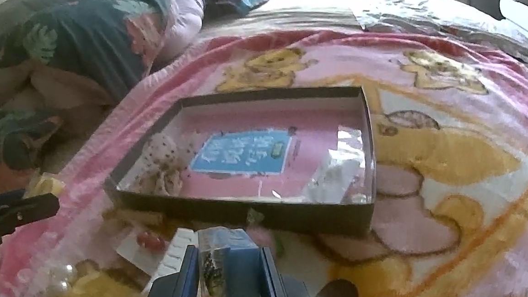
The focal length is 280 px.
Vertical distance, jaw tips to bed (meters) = 0.103
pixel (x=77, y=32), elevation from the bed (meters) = 0.216
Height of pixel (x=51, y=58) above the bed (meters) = 0.194
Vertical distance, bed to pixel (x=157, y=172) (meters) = 0.022
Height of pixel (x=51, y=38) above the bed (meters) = 0.234
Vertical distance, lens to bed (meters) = 0.214
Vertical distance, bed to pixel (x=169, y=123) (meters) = 0.015
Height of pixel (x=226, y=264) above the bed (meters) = 0.120
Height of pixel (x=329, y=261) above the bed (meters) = 0.000
